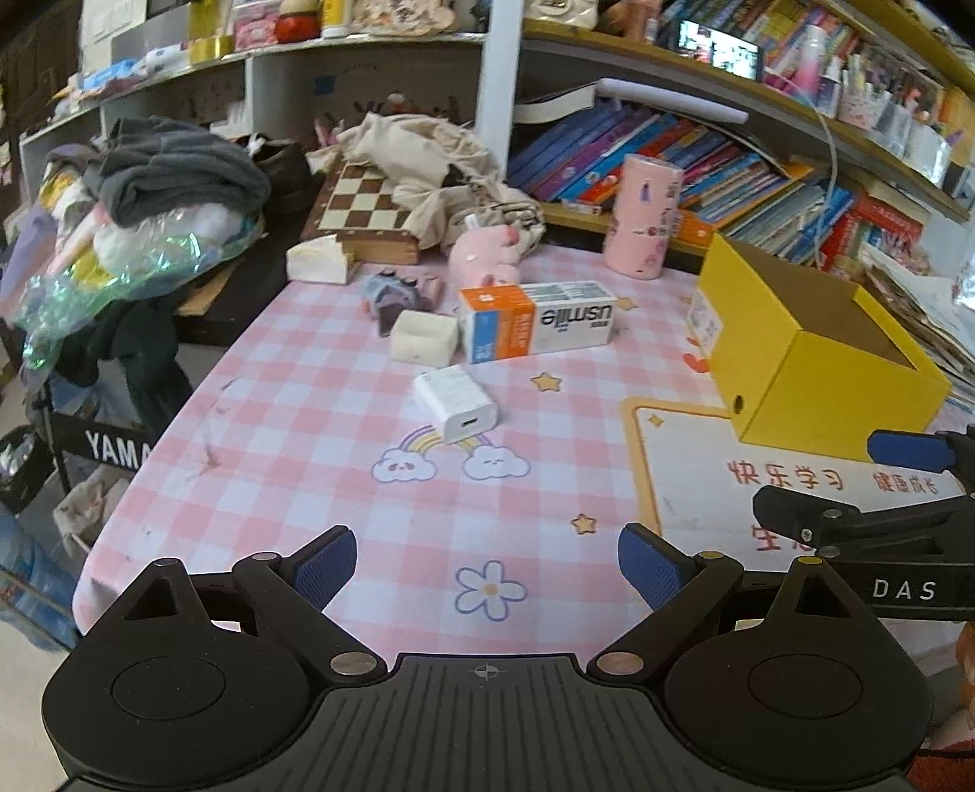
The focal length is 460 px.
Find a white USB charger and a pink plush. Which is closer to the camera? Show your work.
White USB charger: at (453, 406), depth ≈ 31.3 cm
Pink plush: at (485, 253), depth ≈ 42.9 cm
Depths: 31.3 < 42.9
Answer: white USB charger
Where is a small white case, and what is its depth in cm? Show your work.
Location: (425, 338)
Opposite edges: (389, 332), (460, 345)
Apparent size = √((460 - 389)² + (345 - 332)²) = 72 px
True size ≈ 6.0 cm
Depth = focal length · true size / apparent size = 460 · 6.0 / 72 = 38.3 cm
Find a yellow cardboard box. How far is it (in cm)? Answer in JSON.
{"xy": [810, 359], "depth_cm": 28.7}
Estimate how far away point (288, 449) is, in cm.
30.2
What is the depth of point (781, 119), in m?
0.518
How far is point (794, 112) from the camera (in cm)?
45.8
